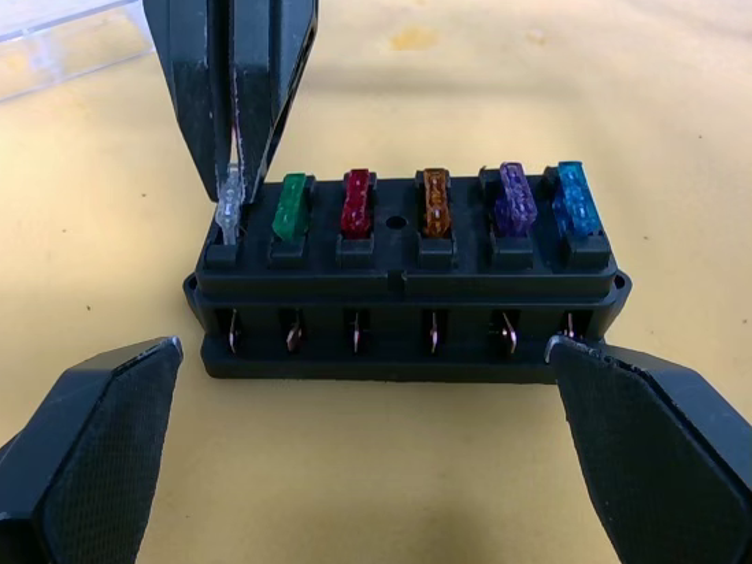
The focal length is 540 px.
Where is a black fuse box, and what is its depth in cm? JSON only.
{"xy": [400, 305], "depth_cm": 11.8}
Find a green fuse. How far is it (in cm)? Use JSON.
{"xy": [291, 218], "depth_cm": 11.9}
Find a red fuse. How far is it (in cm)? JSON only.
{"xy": [358, 211], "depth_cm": 12.0}
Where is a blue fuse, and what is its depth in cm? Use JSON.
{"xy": [574, 207], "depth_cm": 11.5}
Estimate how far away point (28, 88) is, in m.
0.213
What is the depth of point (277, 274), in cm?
11.6
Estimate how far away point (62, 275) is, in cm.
15.3
